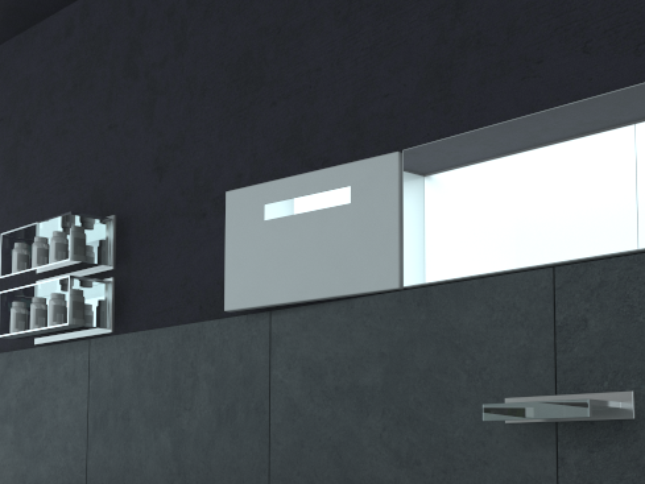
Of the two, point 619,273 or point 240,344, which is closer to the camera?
point 619,273

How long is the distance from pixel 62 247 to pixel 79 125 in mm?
759

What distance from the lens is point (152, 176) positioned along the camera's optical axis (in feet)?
19.1

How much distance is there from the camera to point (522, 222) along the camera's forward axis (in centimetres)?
412

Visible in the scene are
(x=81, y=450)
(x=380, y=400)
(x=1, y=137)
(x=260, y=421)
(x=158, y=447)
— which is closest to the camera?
(x=380, y=400)

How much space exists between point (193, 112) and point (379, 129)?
49.2 inches

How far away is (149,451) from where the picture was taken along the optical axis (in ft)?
18.0

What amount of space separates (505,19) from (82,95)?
112 inches

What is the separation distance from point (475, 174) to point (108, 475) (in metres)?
2.56

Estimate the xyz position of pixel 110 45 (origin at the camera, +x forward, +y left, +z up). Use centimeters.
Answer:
(627, 113, 105)

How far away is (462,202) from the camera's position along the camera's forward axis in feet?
14.2

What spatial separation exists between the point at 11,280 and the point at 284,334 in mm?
2453

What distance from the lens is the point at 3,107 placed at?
707cm

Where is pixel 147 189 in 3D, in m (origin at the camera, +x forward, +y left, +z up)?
(5.84, 0.88, 0.27)

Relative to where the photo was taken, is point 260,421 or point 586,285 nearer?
point 586,285

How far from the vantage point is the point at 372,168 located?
15.3 ft

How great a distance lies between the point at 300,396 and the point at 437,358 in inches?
28.9

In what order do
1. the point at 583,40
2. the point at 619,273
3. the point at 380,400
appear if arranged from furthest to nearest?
1. the point at 380,400
2. the point at 583,40
3. the point at 619,273

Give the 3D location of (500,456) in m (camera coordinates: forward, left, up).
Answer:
(4.06, -0.61, -0.74)

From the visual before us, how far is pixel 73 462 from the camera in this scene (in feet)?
19.6

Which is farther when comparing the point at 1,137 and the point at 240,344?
the point at 1,137

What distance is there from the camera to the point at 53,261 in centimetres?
599

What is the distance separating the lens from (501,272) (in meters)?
4.16
